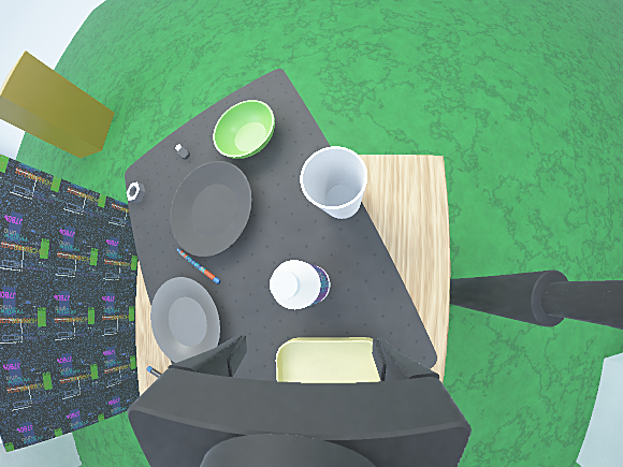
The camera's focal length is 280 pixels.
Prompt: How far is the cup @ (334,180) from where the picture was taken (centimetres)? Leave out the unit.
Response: 40.6

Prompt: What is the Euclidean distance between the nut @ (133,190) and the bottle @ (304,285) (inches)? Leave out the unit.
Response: 18.2

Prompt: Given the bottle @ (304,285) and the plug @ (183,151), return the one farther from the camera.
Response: plug

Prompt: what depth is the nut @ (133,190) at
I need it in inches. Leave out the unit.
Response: 20.2

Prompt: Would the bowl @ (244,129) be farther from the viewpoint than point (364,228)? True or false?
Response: true

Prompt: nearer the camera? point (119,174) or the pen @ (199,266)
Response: pen @ (199,266)

